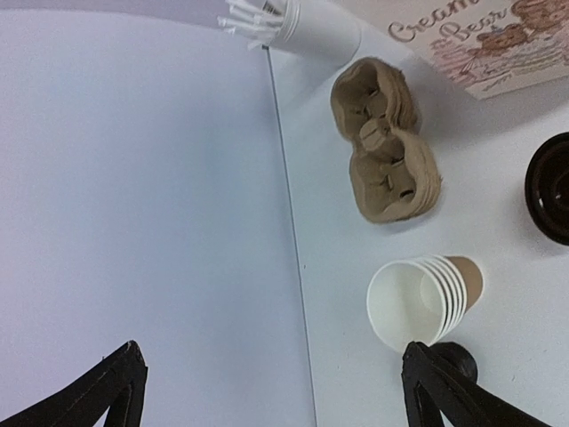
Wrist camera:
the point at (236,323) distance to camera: 0.56 metres
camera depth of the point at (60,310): 0.41 metres
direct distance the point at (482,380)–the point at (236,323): 0.44 metres
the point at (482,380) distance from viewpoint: 0.28 metres
